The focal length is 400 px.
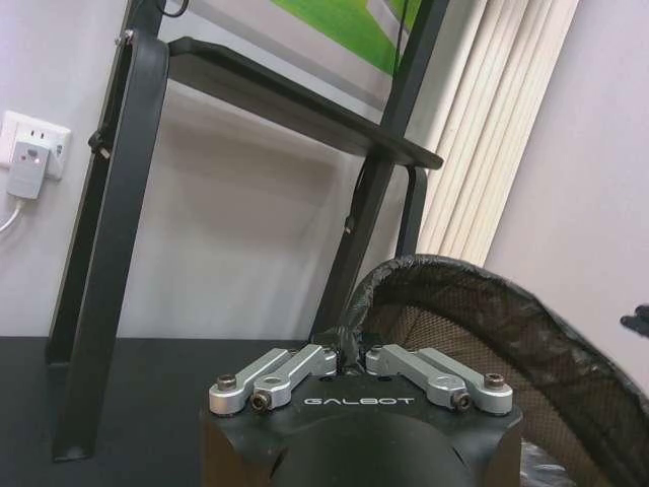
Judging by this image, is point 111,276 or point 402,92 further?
point 402,92

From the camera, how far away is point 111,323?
1.525 ft

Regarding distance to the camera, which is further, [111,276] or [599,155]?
[599,155]

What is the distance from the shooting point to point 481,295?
0.290 m

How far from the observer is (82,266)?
58.9 centimetres

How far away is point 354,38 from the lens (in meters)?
0.880

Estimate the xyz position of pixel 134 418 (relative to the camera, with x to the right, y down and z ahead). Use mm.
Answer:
(-270, 239, 556)

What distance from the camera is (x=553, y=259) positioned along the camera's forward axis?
1038 mm

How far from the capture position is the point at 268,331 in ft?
3.245

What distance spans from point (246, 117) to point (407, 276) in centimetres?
64.2

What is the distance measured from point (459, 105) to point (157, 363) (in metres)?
0.837

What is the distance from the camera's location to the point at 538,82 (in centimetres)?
104.7

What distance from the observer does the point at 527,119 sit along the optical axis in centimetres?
106.5

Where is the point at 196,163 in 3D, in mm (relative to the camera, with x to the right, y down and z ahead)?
(-253, -165, 774)

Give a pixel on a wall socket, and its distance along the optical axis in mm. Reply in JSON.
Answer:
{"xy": [53, 142], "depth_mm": 634}

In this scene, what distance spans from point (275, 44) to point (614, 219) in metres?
0.873

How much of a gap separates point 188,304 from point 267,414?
0.775 m

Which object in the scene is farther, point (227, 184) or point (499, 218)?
point (499, 218)
